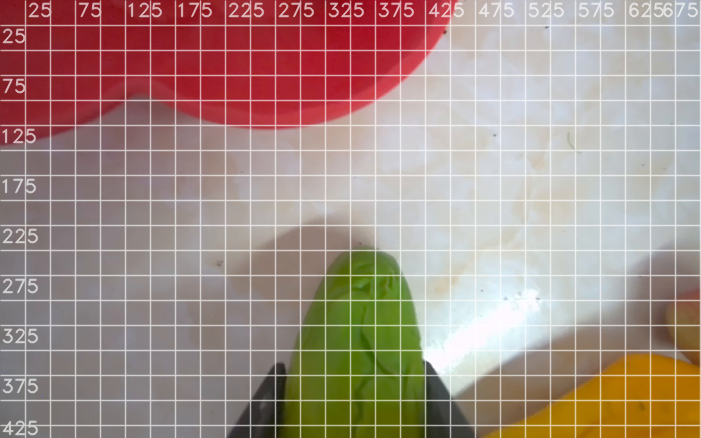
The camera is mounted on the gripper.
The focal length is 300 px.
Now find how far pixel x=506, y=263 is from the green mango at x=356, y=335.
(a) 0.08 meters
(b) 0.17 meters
a
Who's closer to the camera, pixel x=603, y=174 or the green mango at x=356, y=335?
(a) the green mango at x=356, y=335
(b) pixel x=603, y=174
a
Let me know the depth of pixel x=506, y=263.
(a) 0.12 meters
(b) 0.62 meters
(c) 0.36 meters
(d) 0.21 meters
a
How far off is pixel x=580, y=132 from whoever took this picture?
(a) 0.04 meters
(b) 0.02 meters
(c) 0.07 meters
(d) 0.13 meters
d
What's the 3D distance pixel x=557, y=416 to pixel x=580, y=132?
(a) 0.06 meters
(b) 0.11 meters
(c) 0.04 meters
b
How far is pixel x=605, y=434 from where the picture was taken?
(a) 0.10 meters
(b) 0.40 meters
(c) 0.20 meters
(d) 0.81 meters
a
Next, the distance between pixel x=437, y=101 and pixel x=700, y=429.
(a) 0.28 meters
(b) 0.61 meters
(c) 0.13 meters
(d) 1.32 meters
c
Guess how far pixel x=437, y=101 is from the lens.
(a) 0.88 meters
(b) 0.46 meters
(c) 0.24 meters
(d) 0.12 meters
d
